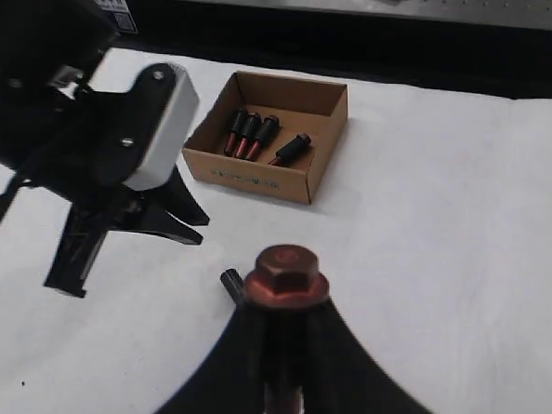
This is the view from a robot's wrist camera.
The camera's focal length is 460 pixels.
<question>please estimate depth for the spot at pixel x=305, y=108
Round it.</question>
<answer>Maybe 56 cm.</answer>
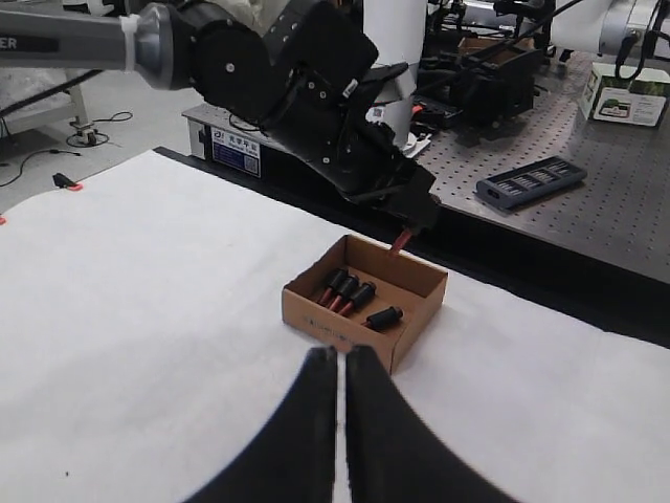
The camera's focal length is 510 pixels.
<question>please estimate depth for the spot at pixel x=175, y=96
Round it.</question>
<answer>Maybe 317 cm.</answer>
